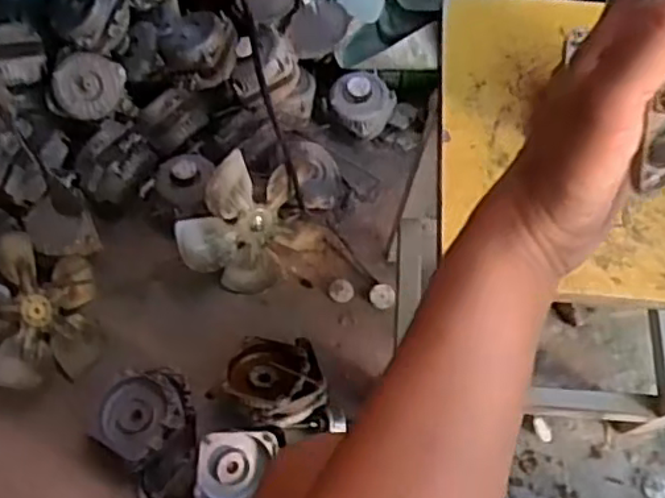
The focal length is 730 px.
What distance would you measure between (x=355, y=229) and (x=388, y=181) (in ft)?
0.31

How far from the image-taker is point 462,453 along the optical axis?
0.914 feet

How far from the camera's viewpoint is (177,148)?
3.041 ft

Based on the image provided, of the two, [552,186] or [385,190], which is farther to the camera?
[385,190]

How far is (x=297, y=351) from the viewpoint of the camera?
81.9 cm

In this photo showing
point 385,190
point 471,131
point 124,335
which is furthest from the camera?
point 385,190

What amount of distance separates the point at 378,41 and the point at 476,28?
1.650 ft

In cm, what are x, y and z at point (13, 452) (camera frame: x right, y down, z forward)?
(-36.5, 23.3, 82.2)

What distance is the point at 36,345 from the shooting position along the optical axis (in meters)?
0.81

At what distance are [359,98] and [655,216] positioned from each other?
55.2 cm

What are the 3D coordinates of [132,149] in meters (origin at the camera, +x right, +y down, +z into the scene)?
(-0.236, -0.117, 0.867)

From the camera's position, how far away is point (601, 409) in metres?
0.81

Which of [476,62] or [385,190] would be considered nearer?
[476,62]

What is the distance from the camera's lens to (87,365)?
869 mm

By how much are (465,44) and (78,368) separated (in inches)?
23.25

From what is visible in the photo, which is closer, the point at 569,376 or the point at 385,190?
the point at 569,376

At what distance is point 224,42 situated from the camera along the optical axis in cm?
88.8

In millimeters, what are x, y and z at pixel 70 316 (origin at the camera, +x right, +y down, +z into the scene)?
(-310, 80, 859)

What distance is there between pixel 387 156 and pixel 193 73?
29.8 cm

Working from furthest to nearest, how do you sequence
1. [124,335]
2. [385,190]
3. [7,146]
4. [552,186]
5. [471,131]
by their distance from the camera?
[385,190] > [124,335] > [7,146] > [471,131] > [552,186]

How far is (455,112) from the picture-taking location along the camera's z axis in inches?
20.06

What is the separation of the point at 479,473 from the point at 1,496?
0.69 m

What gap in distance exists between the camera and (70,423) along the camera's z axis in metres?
0.84
